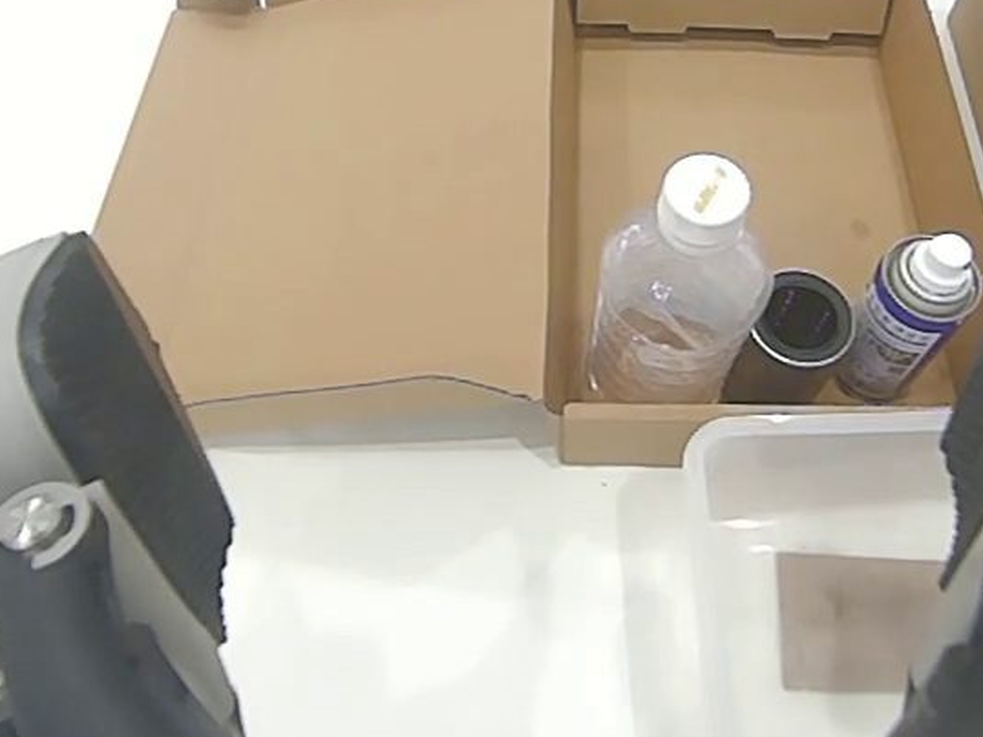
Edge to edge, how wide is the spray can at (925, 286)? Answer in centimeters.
4.0 centimeters wide.
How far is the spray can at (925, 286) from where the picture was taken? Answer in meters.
Looks like 0.369 meters.
